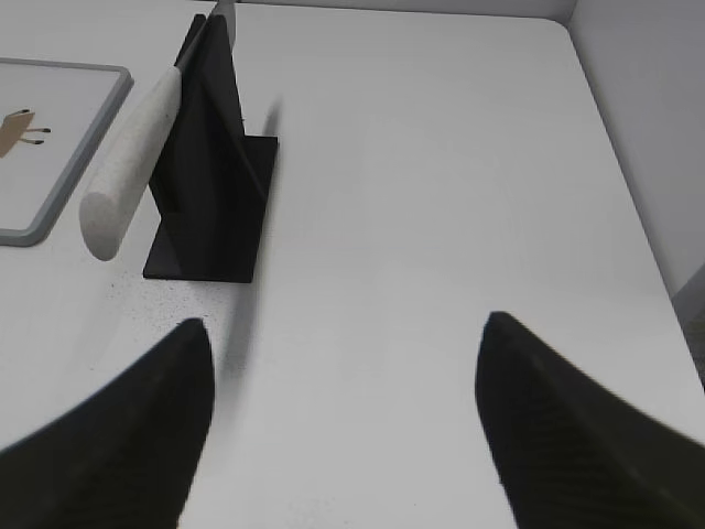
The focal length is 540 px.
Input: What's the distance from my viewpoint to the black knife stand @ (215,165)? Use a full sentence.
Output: The range from the camera to the black knife stand @ (215,165) is 38.5 cm.
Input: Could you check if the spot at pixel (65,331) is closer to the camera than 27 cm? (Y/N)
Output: N
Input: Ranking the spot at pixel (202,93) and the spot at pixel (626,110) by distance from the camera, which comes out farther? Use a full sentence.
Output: Looking at the spot at pixel (202,93) and the spot at pixel (626,110), the one further back is the spot at pixel (626,110).
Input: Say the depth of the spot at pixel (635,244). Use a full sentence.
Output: From the lens, the spot at pixel (635,244) is about 42.8 cm away.
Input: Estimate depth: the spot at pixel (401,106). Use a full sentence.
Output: In this image, the depth of the spot at pixel (401,106) is roughly 52.8 cm.
